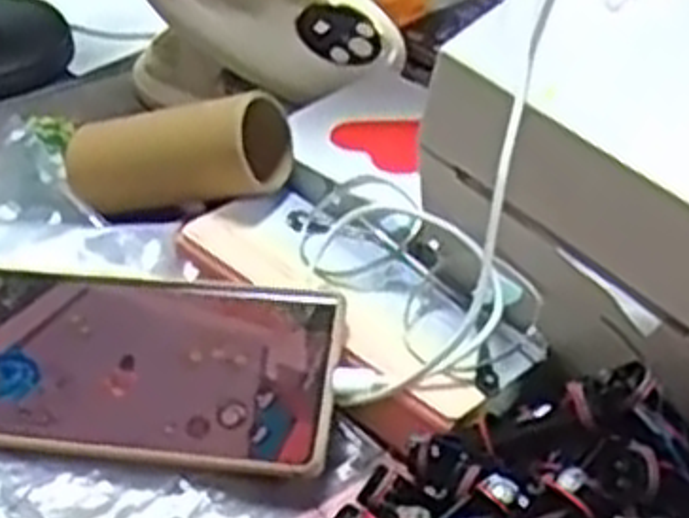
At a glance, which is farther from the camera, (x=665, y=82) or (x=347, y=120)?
(x=347, y=120)

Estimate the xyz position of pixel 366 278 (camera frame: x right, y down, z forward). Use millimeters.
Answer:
(9, 8, 528)

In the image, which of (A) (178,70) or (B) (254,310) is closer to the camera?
(B) (254,310)

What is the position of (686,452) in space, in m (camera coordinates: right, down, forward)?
(0.108, 0.062, 0.415)

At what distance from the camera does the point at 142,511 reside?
1.531 ft

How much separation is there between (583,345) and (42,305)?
21.4 cm

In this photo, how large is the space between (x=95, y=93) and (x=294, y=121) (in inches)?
6.88

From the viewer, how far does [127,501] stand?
1.542 feet

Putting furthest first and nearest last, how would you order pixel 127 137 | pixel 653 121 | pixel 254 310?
pixel 127 137 > pixel 254 310 > pixel 653 121

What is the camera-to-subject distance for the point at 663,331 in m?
0.441

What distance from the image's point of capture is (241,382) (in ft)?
1.593

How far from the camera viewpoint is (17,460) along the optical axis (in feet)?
1.591

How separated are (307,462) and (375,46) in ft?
0.947

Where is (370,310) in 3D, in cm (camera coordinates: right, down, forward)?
(1.0, 2.1, 51.6)

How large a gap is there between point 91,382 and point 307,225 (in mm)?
120

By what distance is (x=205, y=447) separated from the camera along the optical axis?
0.478m

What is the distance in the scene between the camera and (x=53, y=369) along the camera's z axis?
499 mm

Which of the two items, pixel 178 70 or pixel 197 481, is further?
pixel 178 70

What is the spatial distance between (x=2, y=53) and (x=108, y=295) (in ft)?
0.855

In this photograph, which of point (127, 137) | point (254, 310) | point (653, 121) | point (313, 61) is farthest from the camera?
point (313, 61)

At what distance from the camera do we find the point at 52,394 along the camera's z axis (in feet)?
1.617

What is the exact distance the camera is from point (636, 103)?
45.7 cm

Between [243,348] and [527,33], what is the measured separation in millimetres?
159
